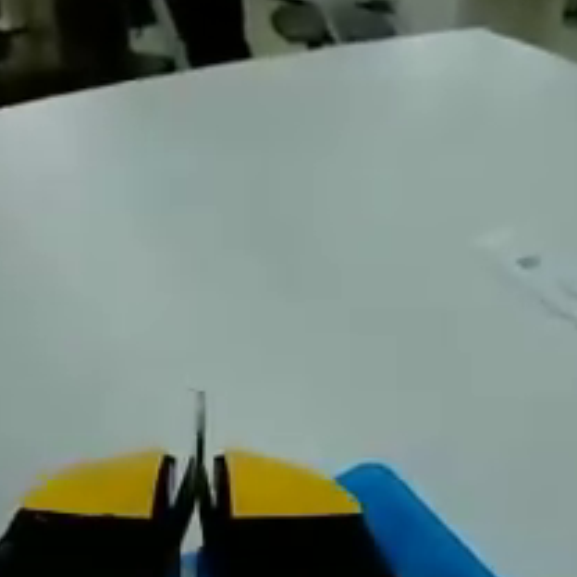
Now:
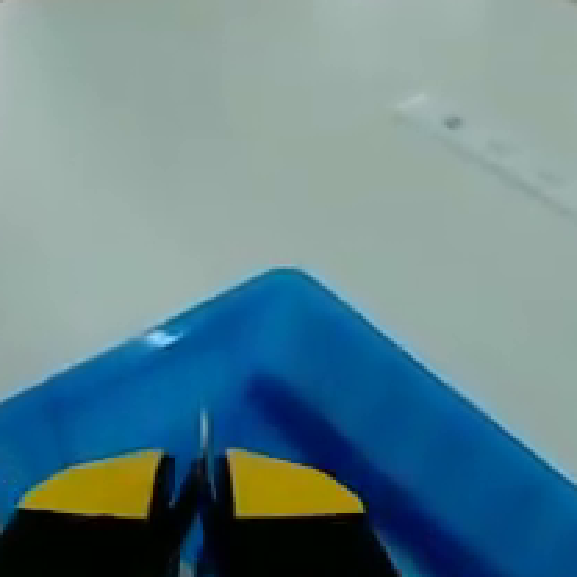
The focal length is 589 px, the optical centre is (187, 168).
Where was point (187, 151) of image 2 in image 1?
[275, 291]
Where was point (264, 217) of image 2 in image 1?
[347, 370]
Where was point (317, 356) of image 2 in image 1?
[389, 534]
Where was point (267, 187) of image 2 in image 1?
[351, 336]
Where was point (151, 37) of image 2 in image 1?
[237, 148]
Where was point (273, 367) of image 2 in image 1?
hidden
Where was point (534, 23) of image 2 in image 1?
out of view
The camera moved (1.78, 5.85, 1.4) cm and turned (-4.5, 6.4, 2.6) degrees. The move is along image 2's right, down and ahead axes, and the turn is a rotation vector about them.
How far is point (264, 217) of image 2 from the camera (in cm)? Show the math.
Match in image 1: (347, 370)
Lens distortion: too large to triangulate
Depth by eye ≈ 30.8 cm
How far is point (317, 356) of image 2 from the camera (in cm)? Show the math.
Match in image 1: (389, 534)
Lens distortion: too large to triangulate
Depth by eye ≈ 19.0 cm
